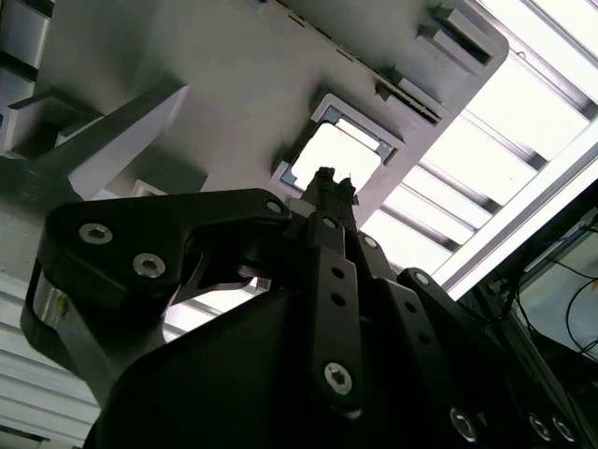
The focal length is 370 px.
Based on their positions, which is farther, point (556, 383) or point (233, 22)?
point (556, 383)

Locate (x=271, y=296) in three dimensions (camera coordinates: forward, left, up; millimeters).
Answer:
(86, 6, -17)

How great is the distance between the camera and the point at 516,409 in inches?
3.11

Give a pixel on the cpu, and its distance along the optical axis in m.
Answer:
[338,154], 0.218 m

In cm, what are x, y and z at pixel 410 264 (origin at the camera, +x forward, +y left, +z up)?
(28.8, -8.8, -3.2)

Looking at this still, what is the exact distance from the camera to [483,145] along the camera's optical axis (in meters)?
0.235

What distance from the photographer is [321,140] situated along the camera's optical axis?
8.40 inches

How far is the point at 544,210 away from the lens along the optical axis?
0.849 ft

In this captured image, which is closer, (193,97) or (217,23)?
(217,23)

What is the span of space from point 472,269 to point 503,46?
16.4 centimetres

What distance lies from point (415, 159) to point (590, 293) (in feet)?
4.491

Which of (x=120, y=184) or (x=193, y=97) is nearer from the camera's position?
(x=193, y=97)

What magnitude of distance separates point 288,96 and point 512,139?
0.144 metres

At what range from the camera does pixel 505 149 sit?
0.236 meters

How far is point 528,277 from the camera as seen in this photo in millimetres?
1193

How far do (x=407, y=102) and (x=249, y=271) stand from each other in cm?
13.4

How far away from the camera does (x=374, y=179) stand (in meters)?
0.241

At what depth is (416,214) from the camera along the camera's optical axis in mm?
265
